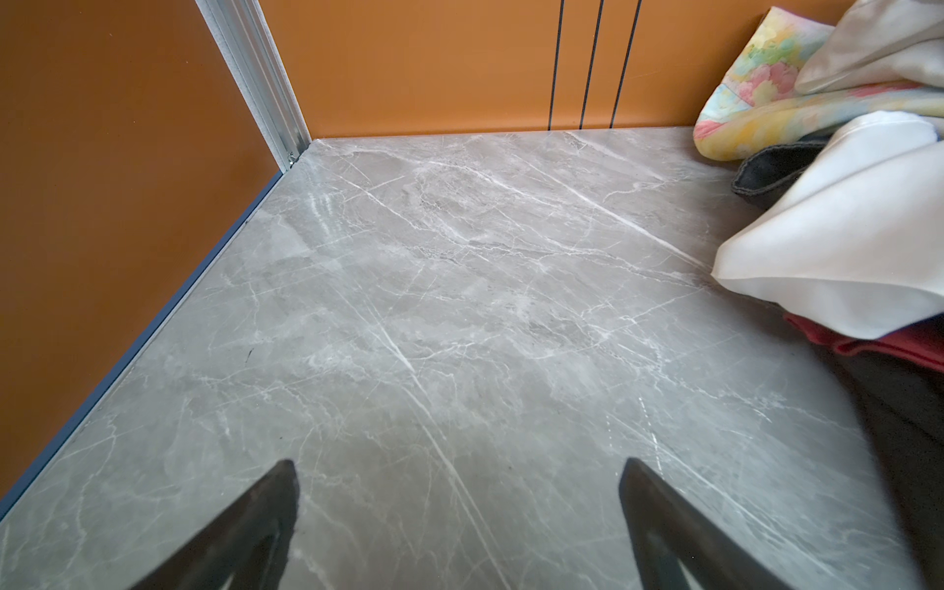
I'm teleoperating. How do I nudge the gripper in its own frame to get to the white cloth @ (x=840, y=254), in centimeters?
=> Right: 15.9 centimetres; up: 3.8 centimetres; forward: 6.6 centimetres
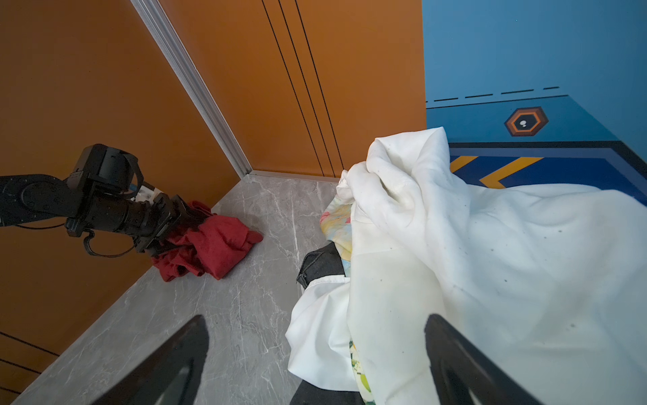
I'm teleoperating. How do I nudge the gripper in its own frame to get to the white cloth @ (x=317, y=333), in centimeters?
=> Right: 0.4 centimetres; down: 15.5 centimetres; forward: 10.0 centimetres
